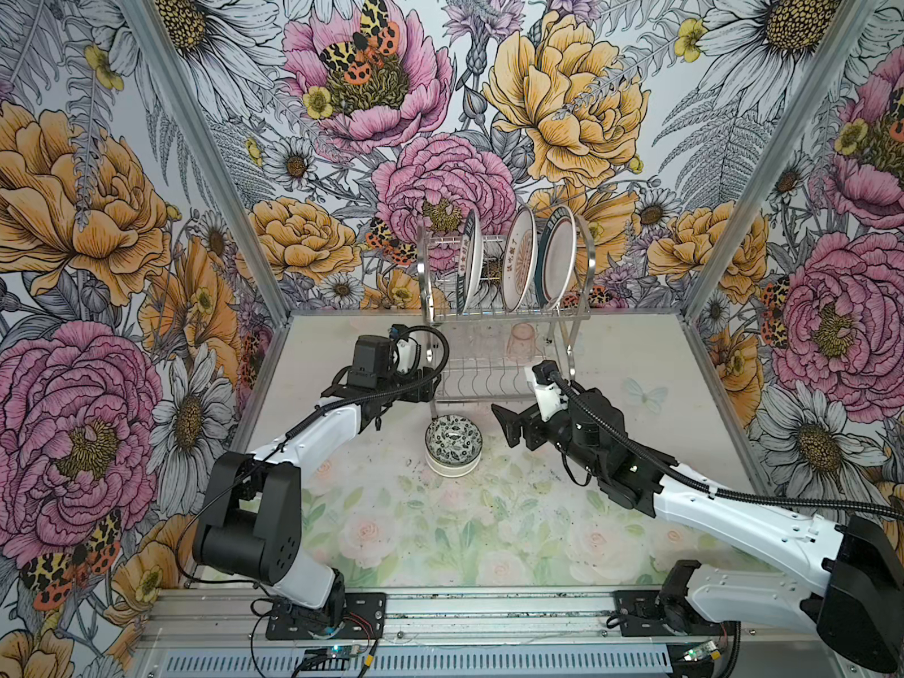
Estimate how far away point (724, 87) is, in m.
0.850
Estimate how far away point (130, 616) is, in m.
0.716
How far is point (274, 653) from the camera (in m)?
0.714
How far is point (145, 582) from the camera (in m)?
0.747
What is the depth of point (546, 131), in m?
0.910
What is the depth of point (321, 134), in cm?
90.9
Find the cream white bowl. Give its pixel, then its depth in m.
(463, 469), 0.861 m
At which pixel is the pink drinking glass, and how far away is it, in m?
(519, 341), 1.031 m
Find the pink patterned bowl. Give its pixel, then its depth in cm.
(452, 439), 92.4 cm
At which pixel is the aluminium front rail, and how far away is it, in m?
(416, 615), 0.766 m
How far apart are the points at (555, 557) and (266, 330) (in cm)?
95.2
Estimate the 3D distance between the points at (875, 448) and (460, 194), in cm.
93.0
